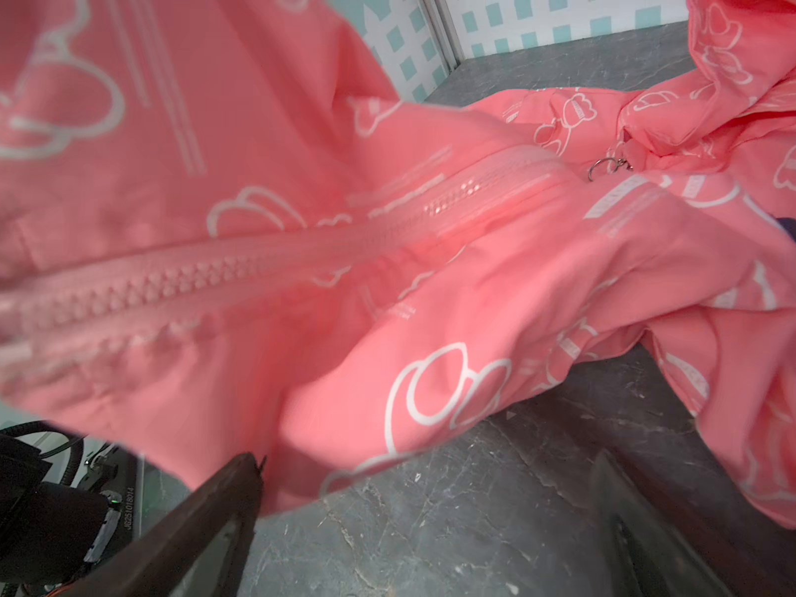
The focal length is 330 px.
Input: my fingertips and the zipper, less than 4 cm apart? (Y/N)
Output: N
